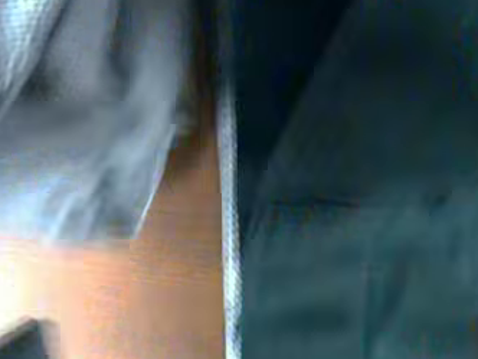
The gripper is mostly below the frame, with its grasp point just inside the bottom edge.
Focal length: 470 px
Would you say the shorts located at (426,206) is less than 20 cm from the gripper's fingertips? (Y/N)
Y

